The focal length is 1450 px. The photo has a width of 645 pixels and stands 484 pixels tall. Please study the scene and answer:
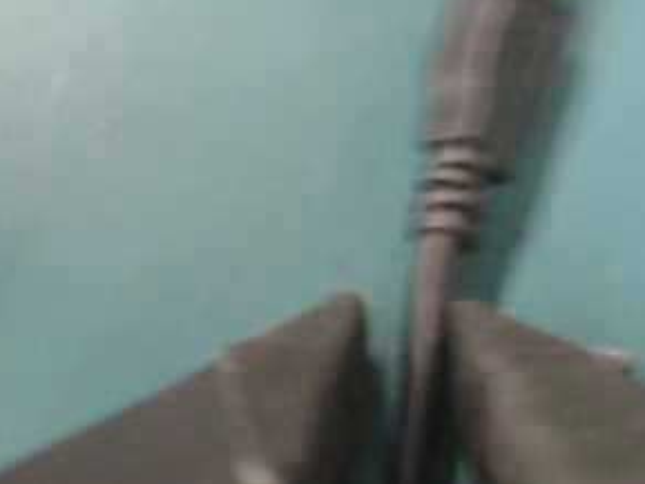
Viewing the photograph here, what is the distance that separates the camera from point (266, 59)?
169mm

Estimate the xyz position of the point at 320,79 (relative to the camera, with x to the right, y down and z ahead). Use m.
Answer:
(0.000, -0.019, 0.168)

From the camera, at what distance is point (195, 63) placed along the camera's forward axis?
6.59 inches

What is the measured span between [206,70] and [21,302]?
0.114ft

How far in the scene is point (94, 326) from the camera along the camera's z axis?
0.153 metres

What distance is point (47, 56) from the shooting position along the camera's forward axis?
0.166 m

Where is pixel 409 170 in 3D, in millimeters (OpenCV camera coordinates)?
(10, -8, 170)

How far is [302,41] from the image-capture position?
0.558 ft

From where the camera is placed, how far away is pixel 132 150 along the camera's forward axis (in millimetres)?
162

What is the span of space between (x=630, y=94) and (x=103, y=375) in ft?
0.230

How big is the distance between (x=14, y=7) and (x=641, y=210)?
2.98 inches

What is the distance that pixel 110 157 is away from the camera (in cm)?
16.1

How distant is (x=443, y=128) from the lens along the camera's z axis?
0.534 feet

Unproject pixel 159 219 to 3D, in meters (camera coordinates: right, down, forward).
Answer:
(-0.018, -0.002, 0.159)

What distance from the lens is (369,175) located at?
6.58 inches

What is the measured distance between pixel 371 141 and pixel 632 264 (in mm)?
33
